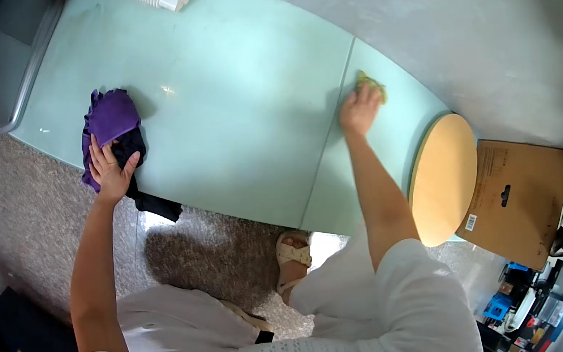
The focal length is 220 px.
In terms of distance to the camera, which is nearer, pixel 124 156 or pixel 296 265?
pixel 124 156

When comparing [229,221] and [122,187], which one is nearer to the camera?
[122,187]

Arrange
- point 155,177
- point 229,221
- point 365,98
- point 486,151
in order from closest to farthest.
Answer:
1. point 155,177
2. point 365,98
3. point 229,221
4. point 486,151

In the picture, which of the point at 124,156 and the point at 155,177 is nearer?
the point at 124,156

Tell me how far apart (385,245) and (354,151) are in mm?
197

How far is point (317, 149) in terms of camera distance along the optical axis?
1.579ft

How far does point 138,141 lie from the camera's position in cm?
35.8

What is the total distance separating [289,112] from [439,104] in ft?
1.73

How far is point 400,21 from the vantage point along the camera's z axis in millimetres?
329

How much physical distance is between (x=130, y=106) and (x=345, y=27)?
1.644 feet

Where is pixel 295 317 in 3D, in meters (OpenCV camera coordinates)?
(0.041, 0.490, 0.658)

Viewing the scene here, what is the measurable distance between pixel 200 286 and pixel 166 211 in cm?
24.2

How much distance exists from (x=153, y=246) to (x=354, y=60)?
69.8cm

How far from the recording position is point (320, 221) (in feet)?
1.65

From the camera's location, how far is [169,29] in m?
0.34

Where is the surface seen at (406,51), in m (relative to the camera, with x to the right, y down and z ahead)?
(0.313, -0.314, 0.432)

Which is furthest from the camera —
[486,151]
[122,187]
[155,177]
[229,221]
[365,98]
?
[486,151]

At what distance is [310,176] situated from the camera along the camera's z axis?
48.8 centimetres

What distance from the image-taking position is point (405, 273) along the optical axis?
201mm

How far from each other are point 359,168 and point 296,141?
0.15 meters

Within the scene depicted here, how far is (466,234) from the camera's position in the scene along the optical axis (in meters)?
0.66

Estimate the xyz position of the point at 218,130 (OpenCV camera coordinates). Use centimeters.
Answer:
(-12.7, -9.0, 42.6)

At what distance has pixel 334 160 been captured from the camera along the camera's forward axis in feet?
1.61
